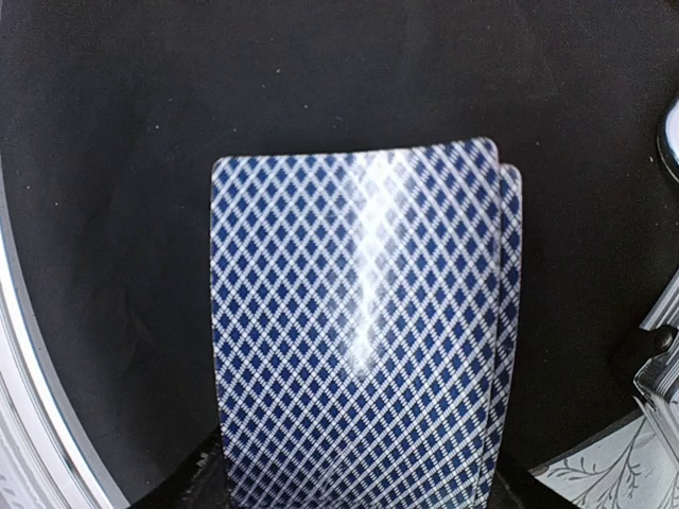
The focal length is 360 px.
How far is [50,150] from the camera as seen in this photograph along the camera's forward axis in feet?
0.258

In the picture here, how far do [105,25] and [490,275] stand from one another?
125mm

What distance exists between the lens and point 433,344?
0.065 metres

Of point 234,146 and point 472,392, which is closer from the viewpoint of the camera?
point 472,392

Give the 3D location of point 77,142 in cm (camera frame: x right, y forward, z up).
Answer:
(-7.4, 7.9, 3.1)

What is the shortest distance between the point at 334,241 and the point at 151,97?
0.065 meters

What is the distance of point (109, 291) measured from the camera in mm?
81

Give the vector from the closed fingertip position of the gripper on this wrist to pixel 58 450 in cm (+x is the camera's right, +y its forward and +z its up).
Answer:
(-12.6, 1.5, -3.4)

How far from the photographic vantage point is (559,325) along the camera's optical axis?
0.279 ft

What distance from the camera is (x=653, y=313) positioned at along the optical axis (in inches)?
3.12

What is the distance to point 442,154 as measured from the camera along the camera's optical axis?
6.4cm

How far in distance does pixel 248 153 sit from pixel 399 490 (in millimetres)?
85

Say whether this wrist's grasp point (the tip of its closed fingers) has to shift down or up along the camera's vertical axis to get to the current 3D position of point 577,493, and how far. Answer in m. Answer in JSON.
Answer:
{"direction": "down", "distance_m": 0.035}

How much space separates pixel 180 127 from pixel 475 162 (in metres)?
0.070

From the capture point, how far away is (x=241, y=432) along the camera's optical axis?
0.070 meters

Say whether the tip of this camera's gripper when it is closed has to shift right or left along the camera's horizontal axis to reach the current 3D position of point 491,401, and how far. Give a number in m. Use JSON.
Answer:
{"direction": "right", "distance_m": 0.029}

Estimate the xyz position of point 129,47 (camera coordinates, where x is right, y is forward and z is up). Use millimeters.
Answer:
(-61, 80, 59)

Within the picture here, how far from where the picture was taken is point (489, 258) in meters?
0.063

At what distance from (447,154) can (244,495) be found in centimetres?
8.7

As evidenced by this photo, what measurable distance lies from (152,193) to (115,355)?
0.045 m

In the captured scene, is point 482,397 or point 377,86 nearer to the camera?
point 482,397

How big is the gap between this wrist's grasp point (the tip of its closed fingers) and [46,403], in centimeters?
12.5

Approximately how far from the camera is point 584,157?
0.081 meters

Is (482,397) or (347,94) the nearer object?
(482,397)

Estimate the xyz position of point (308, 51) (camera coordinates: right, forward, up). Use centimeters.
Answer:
(-0.9, 8.4, 5.2)
